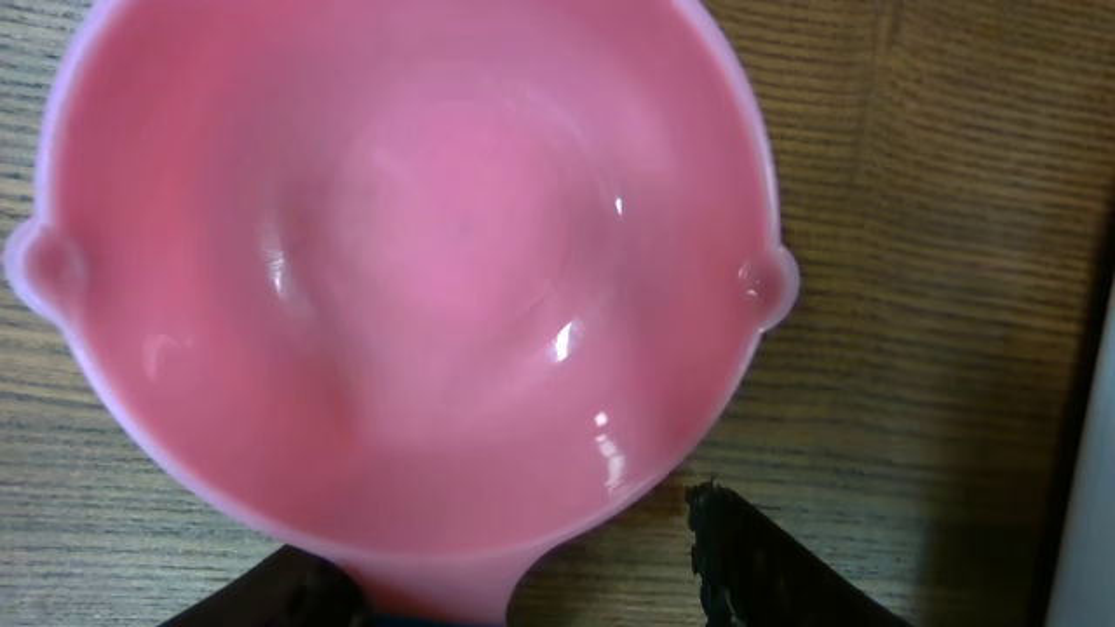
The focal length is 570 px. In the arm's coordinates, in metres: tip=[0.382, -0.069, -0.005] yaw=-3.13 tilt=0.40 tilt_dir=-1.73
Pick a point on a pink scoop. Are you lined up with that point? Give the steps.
Pink scoop: at (401, 260)
Where the gripper would land: (551, 505)
Offset right in the image: about -0.024 m
Offset up in the image: about 0.043 m
Image right, in the arm's axes = (cos(yaw), sin(yaw)) = (cos(-3.13), sin(-3.13)) = (-1.000, -0.012)
Image up, in the arm's axes = (-sin(yaw), cos(yaw)) = (0.012, -1.000)
Move = offset right * image right + offset up * image up = -0.024 * (-1.000, -0.012) + 0.043 * (0.012, -1.000) = (0.025, -0.043) m
Target = tip + move = (0.382, -0.069) + (0.025, -0.043) = (0.407, -0.112) m
Distance to move = sqrt(0.025^2 + (-0.043)^2) = 0.050 m
Lined up (within 0.02 m)? 0.050 >= 0.02, so no
